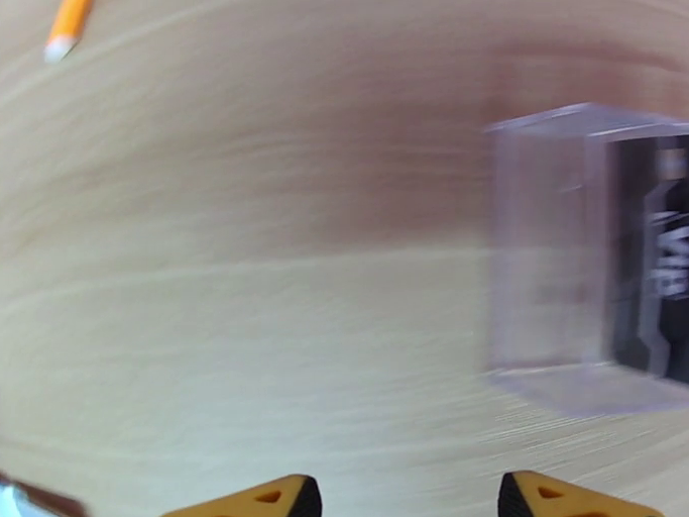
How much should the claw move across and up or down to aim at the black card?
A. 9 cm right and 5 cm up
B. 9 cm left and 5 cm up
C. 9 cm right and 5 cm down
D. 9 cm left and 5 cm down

A.

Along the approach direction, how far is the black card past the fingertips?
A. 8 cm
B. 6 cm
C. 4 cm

B.

